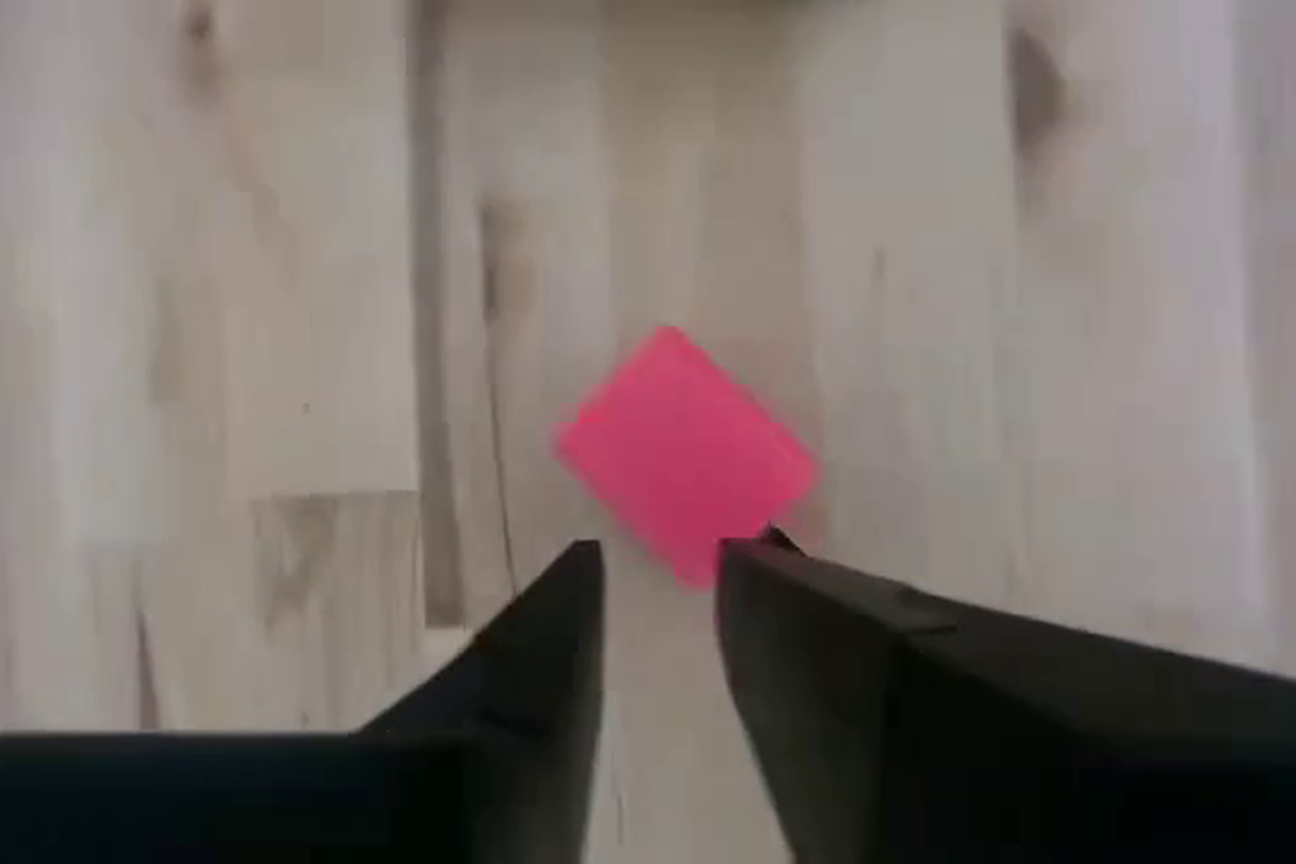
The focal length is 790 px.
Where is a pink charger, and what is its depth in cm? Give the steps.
Position in the image: (678, 447)
Endpoints: (609, 379), (760, 530)
Apparent size = sqrt((760 - 609)^2 + (530 - 379)^2) = 214 px
Real size ≈ 3.7 cm
Depth = focal length * real size / apparent size = 790 * 3.7 / 214 = 13.7 cm
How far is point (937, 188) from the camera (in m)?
0.163
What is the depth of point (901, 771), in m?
0.062
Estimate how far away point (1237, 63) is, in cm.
15.7
